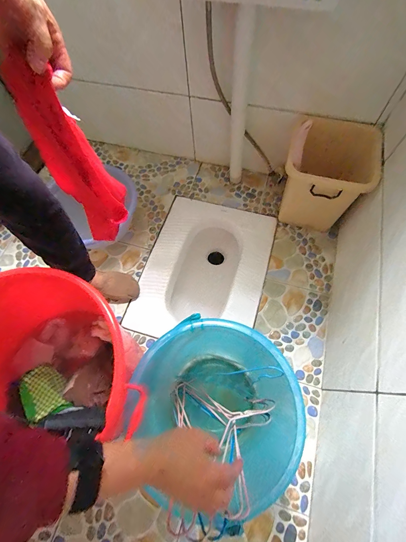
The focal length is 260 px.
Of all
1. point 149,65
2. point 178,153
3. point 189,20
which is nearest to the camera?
point 189,20

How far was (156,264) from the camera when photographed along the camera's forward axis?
94.5cm

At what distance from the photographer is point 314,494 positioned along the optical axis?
65.4 cm

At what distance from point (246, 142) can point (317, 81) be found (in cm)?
27.8

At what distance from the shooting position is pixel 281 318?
2.772ft

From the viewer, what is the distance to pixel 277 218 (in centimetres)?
99.2

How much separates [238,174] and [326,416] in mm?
891

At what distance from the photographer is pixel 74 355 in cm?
64.8

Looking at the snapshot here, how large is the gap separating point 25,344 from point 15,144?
46.3cm

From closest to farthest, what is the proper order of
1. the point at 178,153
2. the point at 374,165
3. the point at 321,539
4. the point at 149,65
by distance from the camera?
the point at 321,539, the point at 374,165, the point at 149,65, the point at 178,153

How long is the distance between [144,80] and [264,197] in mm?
599

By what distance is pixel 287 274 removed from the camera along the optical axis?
0.898 m

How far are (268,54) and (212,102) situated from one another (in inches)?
8.36

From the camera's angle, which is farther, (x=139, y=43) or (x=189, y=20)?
(x=139, y=43)

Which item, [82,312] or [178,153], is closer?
[82,312]

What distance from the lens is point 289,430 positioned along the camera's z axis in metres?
0.568

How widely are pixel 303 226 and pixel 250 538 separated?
3.000 feet

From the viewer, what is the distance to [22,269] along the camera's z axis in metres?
0.511

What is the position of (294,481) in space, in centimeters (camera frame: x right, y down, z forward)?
(23.8, 54.7, 66.6)

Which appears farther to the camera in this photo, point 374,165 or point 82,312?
point 374,165

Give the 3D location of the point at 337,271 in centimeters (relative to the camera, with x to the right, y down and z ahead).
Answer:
(46.7, 0.1, 88.8)

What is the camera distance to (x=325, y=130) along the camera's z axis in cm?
79.5

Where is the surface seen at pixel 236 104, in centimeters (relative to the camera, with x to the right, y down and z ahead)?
(11.0, -53.9, 83.3)
